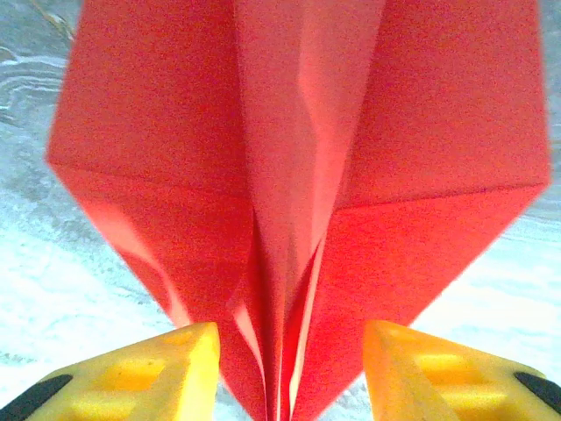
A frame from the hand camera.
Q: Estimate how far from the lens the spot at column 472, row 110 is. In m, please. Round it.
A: Approximately 0.09 metres.
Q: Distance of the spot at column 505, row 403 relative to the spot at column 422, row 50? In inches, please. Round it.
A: Approximately 3 inches.
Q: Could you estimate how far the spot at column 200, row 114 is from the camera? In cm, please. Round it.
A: Approximately 9 centimetres.
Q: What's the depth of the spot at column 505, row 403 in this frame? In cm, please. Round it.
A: Approximately 6 centimetres.
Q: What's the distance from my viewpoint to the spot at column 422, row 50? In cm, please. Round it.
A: Approximately 9 centimetres.
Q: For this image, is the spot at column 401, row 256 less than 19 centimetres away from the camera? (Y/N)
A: Y.
